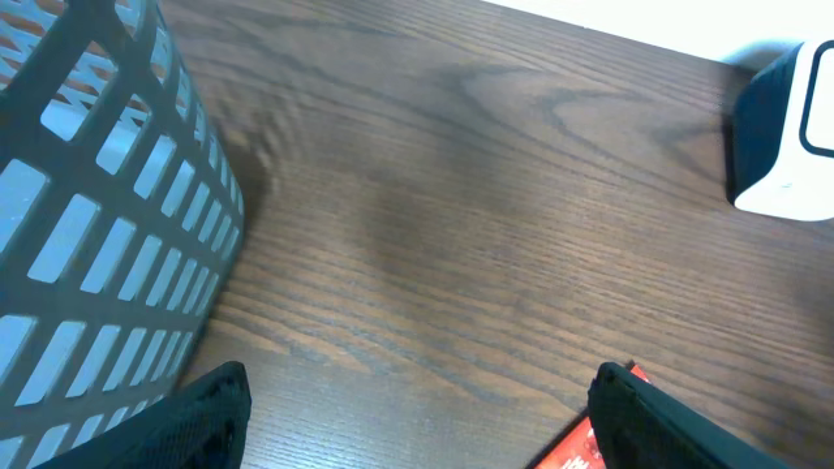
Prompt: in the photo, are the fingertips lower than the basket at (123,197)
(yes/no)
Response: Yes.

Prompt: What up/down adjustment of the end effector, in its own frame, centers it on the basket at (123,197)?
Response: Up by 2.1 cm.

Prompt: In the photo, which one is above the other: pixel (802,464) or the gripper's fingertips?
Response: The gripper's fingertips.

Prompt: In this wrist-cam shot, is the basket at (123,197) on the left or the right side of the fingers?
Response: Left.

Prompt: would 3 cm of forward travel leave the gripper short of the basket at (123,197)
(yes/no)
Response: Yes.

